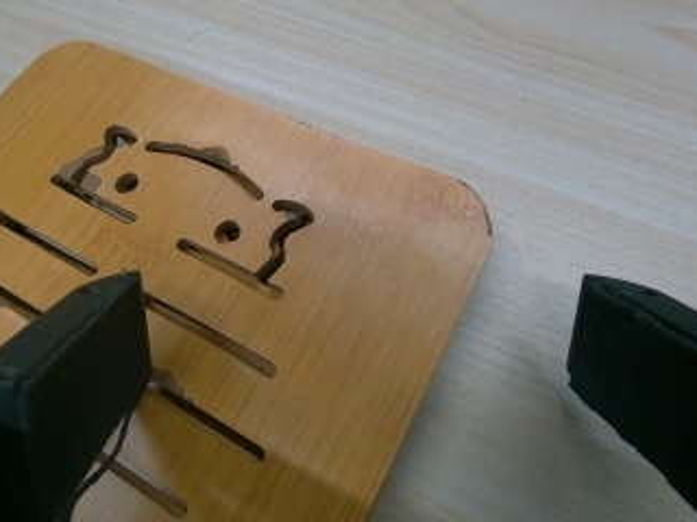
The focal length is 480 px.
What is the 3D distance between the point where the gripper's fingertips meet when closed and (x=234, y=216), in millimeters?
35

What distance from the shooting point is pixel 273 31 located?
15.5cm

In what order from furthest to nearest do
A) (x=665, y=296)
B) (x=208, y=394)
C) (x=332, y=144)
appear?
(x=332, y=144) → (x=208, y=394) → (x=665, y=296)

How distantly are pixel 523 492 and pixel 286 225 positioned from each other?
0.077 metres

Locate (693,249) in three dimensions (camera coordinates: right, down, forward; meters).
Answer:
(0.084, -0.003, 0.121)

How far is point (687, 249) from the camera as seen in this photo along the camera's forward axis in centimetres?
12.1

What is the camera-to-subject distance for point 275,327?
10.5cm

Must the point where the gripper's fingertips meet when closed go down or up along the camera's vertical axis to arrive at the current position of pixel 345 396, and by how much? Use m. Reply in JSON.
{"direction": "down", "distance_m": 0.022}

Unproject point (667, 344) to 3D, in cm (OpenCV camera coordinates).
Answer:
(4.5, 1.2, 6.9)

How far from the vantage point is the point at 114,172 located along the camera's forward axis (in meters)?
0.123

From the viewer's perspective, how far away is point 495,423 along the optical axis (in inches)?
4.11

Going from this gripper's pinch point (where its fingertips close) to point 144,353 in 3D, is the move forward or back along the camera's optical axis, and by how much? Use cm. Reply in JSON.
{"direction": "back", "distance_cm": 3.4}

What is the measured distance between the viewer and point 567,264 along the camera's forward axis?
11.9cm

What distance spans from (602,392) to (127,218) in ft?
0.368

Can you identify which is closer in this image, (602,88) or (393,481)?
(393,481)

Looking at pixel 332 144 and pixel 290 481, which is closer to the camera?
pixel 290 481

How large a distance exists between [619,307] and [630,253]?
5.1 cm

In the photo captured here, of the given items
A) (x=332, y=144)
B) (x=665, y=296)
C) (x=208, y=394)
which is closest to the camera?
(x=665, y=296)

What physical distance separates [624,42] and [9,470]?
18.2 centimetres

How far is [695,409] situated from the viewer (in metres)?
0.066

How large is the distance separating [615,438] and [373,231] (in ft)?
0.223

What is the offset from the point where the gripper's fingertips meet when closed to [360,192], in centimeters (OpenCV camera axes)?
(0.2, -2.3, 0.6)

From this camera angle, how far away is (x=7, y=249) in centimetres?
11.4

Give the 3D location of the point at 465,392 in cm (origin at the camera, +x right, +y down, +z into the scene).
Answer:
(2.6, 2.9, 10.7)

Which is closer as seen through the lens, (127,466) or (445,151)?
(127,466)

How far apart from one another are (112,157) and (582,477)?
0.136m

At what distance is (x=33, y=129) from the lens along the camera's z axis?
0.130 m
